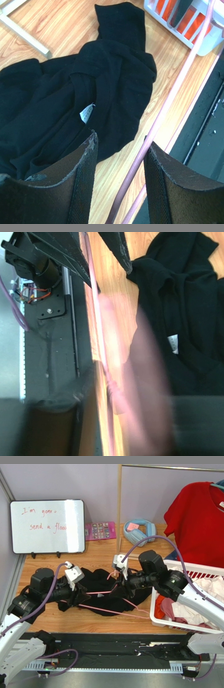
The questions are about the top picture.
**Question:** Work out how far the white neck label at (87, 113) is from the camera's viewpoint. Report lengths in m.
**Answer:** 0.315 meters

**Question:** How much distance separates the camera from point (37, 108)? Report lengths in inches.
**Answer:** 12.2 inches

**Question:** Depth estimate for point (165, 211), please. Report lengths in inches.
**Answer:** 2.7 inches

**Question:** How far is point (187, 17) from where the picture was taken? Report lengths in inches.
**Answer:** 14.5 inches

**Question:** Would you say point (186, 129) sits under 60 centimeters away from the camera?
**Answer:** yes

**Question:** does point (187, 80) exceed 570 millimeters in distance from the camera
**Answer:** no

